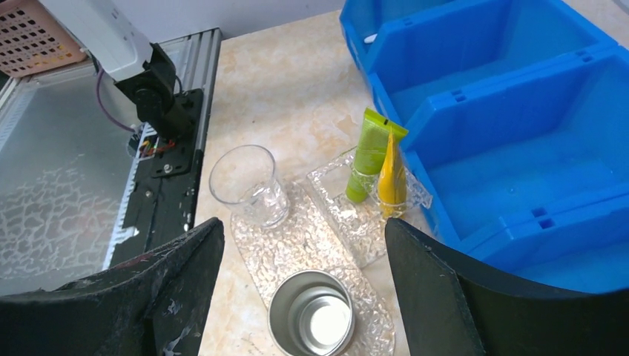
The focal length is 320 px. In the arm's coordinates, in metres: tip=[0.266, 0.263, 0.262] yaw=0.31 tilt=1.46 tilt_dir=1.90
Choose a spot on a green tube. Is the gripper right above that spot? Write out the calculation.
Green tube: pixel (376, 124)
Going straight down, the gripper lands at: (350, 319)
Gap right in the image ~ 0.046 m
Gap up in the image ~ 0.148 m
Image right, in the arm's axes = (cos(yaw), sin(yaw)) = (cos(0.31), sin(0.31)) = (0.952, 0.305)
Image up, in the arm's axes = (-sin(yaw), cos(yaw)) = (-0.305, 0.952)
Move = gap right * image right + gap up * image up = 0.046 * (0.952, 0.305) + 0.148 * (-0.305, 0.952) = (-0.001, 0.155) m
Target = tip + move = (0.266, 0.263) + (-0.001, 0.155) = (0.265, 0.418) m
Length of the move = sqrt((-0.001)**2 + 0.155**2) = 0.155 m
Lined up (within 0.02 m)? 0.155 >= 0.02, so no
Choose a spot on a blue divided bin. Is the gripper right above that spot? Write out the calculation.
Blue divided bin: pixel (516, 150)
Going straight down, the gripper lands at: (350, 319)
Gap right in the image ~ 0.228 m
Gap up in the image ~ 0.195 m
Image right, in the arm's axes = (cos(yaw), sin(yaw)) = (cos(0.31), sin(0.31)) = (0.952, 0.305)
Image up, in the arm's axes = (-sin(yaw), cos(yaw)) = (-0.305, 0.952)
Move = gap right * image right + gap up * image up = 0.228 * (0.952, 0.305) + 0.195 * (-0.305, 0.952) = (0.158, 0.255) m
Target = tip + move = (0.266, 0.263) + (0.158, 0.255) = (0.424, 0.518) m
Length of the move = sqrt(0.158**2 + 0.255**2) = 0.300 m
Lined up (within 0.02 m)? 0.300 >= 0.02, so no
